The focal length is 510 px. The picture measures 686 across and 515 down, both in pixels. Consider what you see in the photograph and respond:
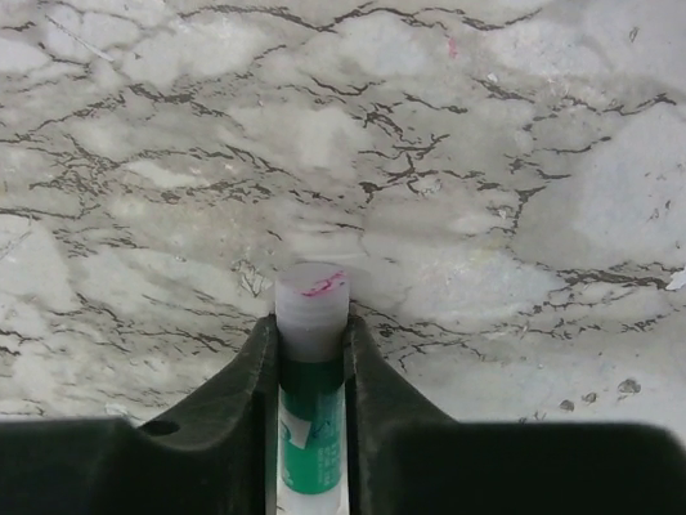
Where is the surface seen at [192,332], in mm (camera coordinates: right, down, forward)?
(-46, 23, 154)

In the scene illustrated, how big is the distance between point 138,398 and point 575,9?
167 millimetres

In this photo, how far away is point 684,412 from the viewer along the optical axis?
16.1 centimetres

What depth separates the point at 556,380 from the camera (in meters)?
0.157

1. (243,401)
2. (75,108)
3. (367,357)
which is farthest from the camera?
(75,108)

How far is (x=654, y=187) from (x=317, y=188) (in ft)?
0.297

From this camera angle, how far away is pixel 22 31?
0.124 meters

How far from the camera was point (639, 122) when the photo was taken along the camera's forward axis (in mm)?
129

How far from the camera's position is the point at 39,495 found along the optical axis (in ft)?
0.099

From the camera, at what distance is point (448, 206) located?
0.138m

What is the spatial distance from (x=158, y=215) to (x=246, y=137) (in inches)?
1.33

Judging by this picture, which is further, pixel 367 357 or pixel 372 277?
pixel 372 277

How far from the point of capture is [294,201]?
0.454 feet

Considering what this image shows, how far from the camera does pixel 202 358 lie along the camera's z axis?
0.157 meters

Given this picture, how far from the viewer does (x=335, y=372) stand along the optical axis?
141 millimetres

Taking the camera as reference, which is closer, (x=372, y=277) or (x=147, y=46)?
(x=147, y=46)

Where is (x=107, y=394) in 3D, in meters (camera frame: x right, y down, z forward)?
(-0.077, 0.045, 0.163)

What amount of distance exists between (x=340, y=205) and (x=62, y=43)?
81 millimetres

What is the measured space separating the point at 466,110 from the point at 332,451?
103 millimetres

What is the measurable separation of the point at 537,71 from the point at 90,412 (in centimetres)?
17.0

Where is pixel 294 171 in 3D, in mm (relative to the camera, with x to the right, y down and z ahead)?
(-13, -23, 136)

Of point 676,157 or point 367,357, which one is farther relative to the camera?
point 676,157

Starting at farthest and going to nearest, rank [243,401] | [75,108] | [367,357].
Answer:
[75,108] > [367,357] > [243,401]
